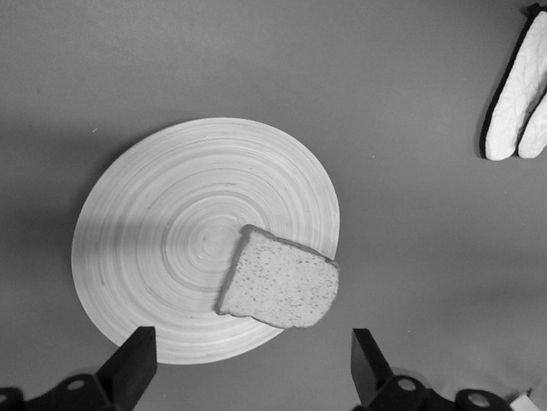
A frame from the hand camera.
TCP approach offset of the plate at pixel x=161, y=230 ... 0.20m.
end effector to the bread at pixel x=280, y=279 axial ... 0.24m.
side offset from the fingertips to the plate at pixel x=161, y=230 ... Left by 0.11m.
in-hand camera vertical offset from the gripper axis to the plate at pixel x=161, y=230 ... Up by 0.02m.
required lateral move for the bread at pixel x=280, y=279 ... Right.
